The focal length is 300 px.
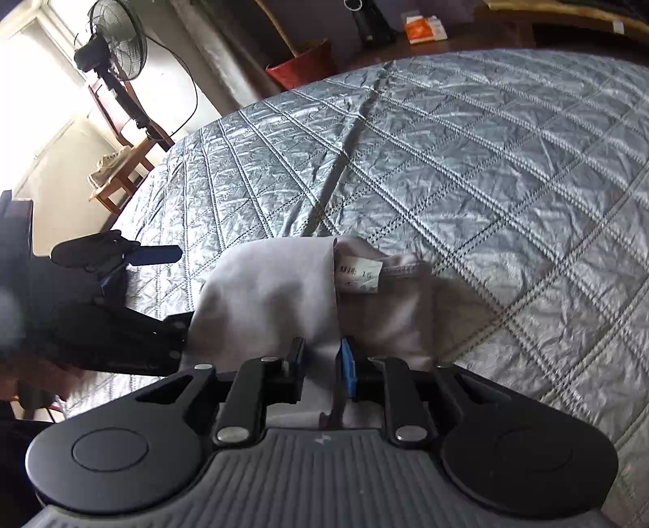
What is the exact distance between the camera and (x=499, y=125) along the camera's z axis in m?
0.145

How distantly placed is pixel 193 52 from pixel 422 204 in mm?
1246

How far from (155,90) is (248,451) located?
1.358 metres

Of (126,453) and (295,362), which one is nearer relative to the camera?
(126,453)

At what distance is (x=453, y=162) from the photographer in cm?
14.5

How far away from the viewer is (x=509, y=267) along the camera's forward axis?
10.2 centimetres

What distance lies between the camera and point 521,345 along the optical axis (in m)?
0.086

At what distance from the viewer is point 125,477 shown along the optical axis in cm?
3.7

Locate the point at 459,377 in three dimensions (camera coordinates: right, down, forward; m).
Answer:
(0.041, 0.029, 0.079)

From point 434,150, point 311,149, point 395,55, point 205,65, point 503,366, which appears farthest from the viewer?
point 205,65

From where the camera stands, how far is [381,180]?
162mm

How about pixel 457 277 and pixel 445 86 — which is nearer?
pixel 457 277

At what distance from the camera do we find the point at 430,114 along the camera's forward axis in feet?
0.584

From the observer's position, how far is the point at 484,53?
20.2cm

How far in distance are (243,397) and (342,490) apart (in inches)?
1.49

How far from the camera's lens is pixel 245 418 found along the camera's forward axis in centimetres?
6.2

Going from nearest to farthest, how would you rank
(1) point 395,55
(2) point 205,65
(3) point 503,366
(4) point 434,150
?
(3) point 503,366 → (4) point 434,150 → (1) point 395,55 → (2) point 205,65

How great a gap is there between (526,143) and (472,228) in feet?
0.239

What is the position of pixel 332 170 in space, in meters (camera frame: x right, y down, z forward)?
(0.007, -0.070, 0.188)

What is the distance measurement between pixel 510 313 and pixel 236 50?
1271mm

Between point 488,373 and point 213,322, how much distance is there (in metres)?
0.123

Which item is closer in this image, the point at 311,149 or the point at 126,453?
the point at 126,453

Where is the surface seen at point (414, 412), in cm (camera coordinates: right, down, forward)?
(2.2, 3.1, 6.3)
